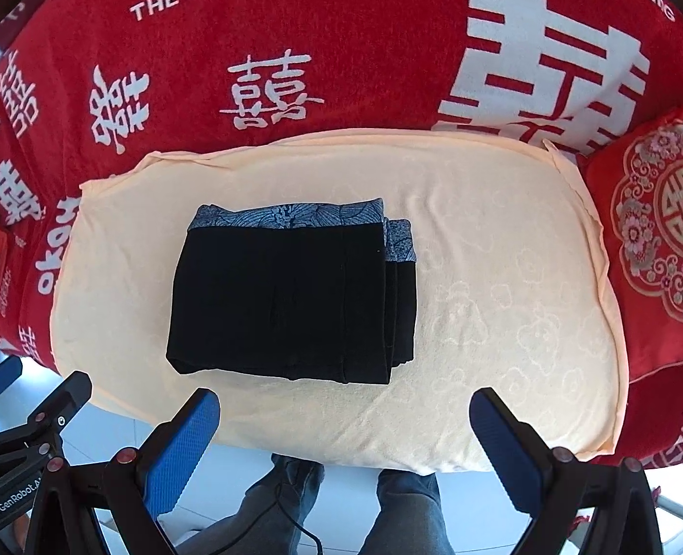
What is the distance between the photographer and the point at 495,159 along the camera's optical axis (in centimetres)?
41.3

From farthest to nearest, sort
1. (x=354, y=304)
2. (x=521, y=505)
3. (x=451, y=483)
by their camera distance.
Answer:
1. (x=451, y=483)
2. (x=354, y=304)
3. (x=521, y=505)

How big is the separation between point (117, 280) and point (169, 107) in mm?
330

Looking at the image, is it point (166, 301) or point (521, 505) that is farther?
point (166, 301)

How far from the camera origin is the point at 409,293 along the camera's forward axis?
0.314 m

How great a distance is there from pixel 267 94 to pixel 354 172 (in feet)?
0.615

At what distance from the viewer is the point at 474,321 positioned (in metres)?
0.338

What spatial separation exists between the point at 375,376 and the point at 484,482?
2.660 ft

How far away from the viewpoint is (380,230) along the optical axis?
1.008ft

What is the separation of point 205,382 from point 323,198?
31.8 cm

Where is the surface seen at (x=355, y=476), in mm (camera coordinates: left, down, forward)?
(-39, 576, 733)

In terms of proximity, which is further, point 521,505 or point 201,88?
point 201,88

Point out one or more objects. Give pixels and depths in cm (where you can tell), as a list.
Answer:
- cloth (497,276): 35.2 cm
- dangling black cable (319,551)
- pants (283,295): 30.8 cm

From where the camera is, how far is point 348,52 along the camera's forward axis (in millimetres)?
323

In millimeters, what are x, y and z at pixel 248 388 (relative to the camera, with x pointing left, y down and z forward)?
(125, 146, 366)

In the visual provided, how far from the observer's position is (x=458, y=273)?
1.177 ft

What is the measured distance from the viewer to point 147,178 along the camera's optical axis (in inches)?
20.24

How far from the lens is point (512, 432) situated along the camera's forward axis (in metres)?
0.073
